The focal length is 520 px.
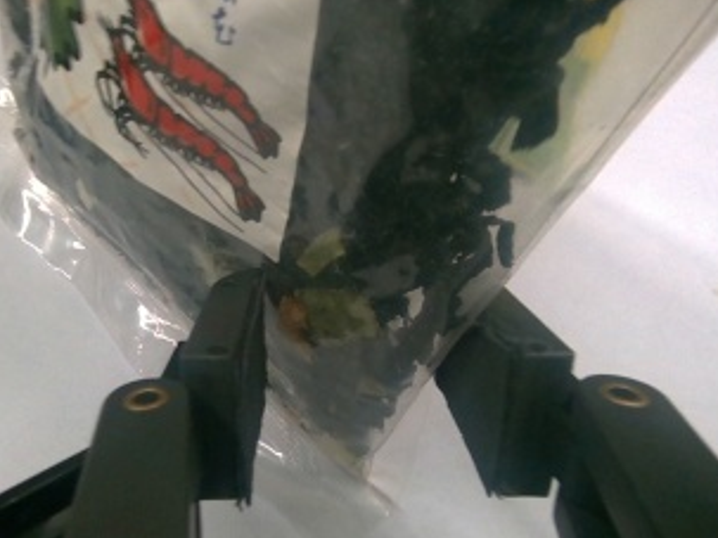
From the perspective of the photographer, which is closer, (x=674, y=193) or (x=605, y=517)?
(x=605, y=517)

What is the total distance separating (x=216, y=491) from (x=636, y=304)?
0.16 metres

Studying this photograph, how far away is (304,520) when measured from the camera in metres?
0.13

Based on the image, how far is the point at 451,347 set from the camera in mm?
89

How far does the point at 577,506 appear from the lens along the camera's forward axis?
0.230ft

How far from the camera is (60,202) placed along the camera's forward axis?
184 millimetres

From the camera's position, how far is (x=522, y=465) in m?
0.08

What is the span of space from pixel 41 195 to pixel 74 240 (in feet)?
0.10

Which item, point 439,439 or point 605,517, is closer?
point 605,517

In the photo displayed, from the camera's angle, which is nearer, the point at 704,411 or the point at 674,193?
the point at 704,411

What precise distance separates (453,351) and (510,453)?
0.75 inches

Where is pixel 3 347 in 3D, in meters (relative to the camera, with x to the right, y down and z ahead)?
(-0.111, 0.024, 0.149)

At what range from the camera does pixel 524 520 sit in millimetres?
137

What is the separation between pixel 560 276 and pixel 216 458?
0.500 feet

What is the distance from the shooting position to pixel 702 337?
0.590 ft

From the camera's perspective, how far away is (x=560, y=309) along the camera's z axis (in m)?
0.18

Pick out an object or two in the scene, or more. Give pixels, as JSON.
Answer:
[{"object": "bag", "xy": [422, 131]}]

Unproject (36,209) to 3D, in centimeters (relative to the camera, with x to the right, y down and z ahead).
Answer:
(-12.3, -2.3, 18.4)
